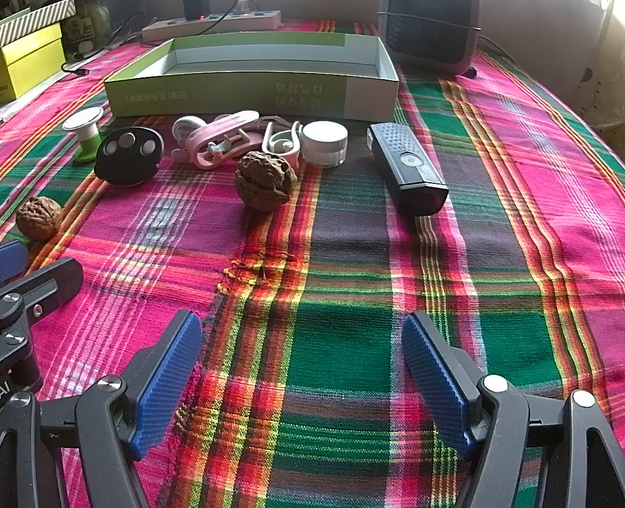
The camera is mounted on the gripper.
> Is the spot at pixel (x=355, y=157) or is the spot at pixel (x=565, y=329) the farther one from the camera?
the spot at pixel (x=355, y=157)
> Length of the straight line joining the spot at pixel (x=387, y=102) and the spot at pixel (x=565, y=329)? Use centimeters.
18.7 cm
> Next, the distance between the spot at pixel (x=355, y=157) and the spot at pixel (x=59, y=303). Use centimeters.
18.2 cm
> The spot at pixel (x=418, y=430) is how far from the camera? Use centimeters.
9.9 cm
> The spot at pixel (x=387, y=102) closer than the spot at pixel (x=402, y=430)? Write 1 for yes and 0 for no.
0
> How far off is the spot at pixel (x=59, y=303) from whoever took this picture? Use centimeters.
10.9 cm
